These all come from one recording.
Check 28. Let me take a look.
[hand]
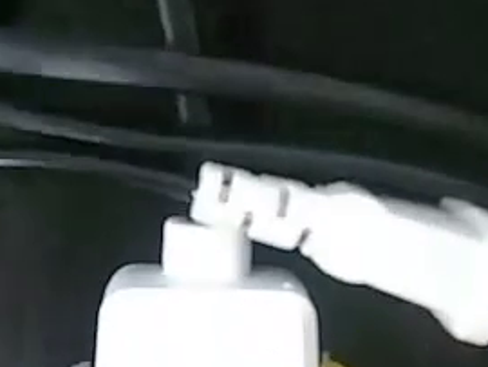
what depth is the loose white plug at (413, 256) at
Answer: ~9.6 centimeters.
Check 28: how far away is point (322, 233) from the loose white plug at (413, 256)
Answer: ~1.0 centimeters.
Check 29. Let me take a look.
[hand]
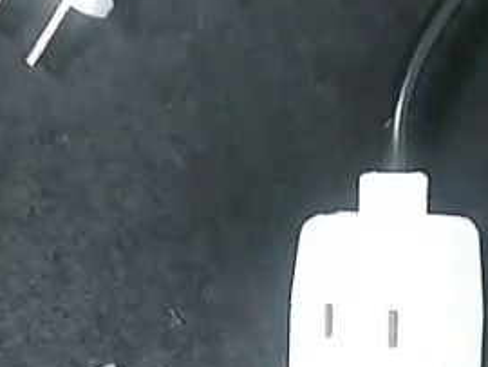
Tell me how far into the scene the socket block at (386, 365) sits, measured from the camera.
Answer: ~14.4 centimeters.
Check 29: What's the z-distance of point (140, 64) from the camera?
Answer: ~16.4 centimeters.
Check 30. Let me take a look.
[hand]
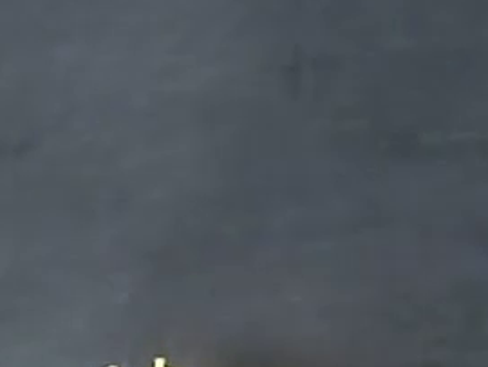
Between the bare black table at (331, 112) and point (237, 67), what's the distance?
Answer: ~1.9 centimeters.
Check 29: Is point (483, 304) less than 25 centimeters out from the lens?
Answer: Yes.
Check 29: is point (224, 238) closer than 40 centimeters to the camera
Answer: Yes.
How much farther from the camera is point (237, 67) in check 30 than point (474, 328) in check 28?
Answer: 5.2 centimeters.
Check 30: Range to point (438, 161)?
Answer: ~14.5 centimeters.
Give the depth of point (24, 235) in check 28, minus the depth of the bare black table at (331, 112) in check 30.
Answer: -2.5 centimeters.
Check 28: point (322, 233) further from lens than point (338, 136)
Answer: No.
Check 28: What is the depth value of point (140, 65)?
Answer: ~11.0 centimeters.
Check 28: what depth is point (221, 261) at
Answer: ~10.4 centimeters.
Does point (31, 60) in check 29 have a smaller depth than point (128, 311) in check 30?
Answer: No.
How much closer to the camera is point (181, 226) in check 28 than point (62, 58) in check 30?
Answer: 4.9 centimeters.
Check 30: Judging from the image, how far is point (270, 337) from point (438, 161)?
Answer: ~4.1 centimeters.
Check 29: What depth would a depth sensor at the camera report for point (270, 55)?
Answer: ~16.4 centimeters.
